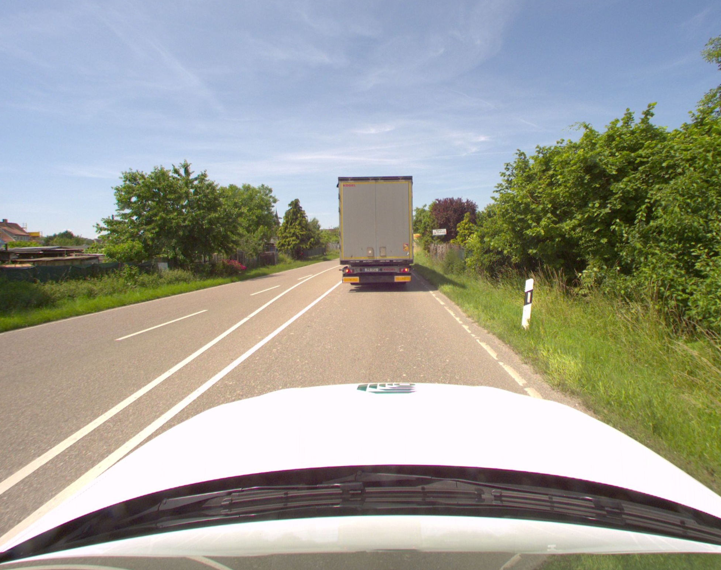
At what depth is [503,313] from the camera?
23.8 feet

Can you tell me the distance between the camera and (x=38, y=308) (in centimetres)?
1125

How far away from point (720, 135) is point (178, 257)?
69.1 feet

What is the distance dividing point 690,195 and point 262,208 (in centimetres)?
5770

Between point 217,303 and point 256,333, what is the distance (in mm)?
4929

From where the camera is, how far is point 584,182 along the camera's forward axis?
23.0ft

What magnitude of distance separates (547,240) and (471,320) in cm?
311

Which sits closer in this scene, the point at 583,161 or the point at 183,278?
the point at 583,161

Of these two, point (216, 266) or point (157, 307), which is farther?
point (216, 266)

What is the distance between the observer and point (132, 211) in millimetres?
19264

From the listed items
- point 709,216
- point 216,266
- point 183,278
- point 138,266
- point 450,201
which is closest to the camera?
point 709,216

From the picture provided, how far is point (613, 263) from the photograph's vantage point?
727cm

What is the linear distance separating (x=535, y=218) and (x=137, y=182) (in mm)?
21118

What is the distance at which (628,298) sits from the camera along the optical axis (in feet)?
20.9

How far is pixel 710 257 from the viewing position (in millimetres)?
4690

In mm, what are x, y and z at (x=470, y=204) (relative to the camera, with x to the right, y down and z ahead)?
(13144, -9546, 41087)

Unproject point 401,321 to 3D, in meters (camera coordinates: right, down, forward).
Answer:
(0.86, 0.72, 7.50)

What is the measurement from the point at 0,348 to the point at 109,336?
1.57 meters

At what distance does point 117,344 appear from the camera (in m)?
6.44

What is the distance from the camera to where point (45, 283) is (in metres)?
13.0

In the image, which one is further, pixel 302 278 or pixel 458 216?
pixel 458 216

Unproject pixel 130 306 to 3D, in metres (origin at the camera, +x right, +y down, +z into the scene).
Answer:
(-7.32, 0.61, 12.06)

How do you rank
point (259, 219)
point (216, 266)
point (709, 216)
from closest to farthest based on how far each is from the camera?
point (709, 216)
point (216, 266)
point (259, 219)
